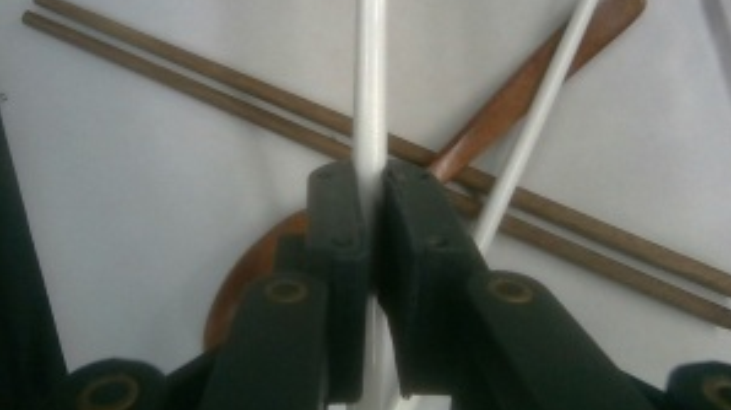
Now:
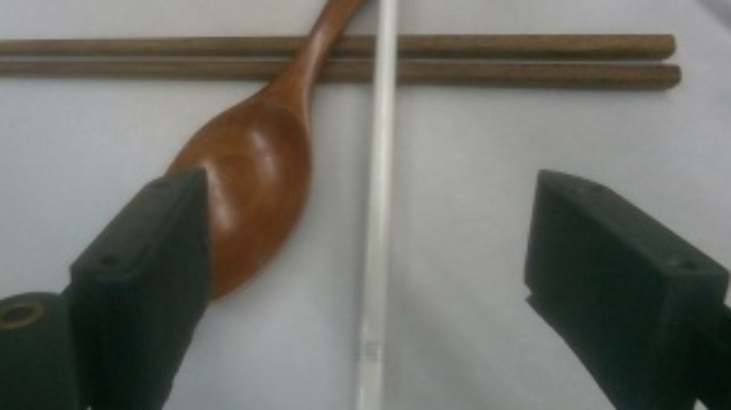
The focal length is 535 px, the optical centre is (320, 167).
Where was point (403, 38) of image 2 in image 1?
[518, 190]
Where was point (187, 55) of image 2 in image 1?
[309, 119]
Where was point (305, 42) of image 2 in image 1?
[432, 158]
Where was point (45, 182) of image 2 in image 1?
[131, 195]
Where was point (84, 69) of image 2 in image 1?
[204, 95]
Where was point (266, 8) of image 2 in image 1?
[401, 98]
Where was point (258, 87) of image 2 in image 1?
hidden
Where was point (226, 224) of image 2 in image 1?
hidden
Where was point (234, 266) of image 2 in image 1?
hidden
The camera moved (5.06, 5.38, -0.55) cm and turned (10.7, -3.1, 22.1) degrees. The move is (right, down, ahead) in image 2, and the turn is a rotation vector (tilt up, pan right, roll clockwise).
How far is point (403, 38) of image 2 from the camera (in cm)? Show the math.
Match in image 1: (518, 190)
Lens distortion: small
Without the rotation = (518, 190) rotated by (-10.7, 3.1, -22.1) degrees = (567, 206)
Shift in y = 206 - 38 = 168 px
Pixels from centre = 206 - 167 = 39 px
Depth = (focal length * move down - pixels from centre * move ahead) / shift = (535 * 5.38 - 39 * (-0.55)) / 168 = (2878.3 - (-21.45)) / 168 = 2899.75 / 168 = 17.3 cm
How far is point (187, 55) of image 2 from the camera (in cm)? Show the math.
Match in image 1: (309, 119)
Lens distortion: small
Without the rotation = (309, 119) rotated by (-10.7, 3.1, -22.1) degrees = (339, 219)
Shift in y = 219 - 55 = 164 px
Pixels from centre = 219 - 167 = 52 px
Depth = (focal length * move down - pixels from centre * move ahead) / shift = (535 * 5.38 - 52 * (-0.55)) / 164 = (2878.3 - (-28.6)) / 164 = 2906.9 / 164 = 17.7 cm
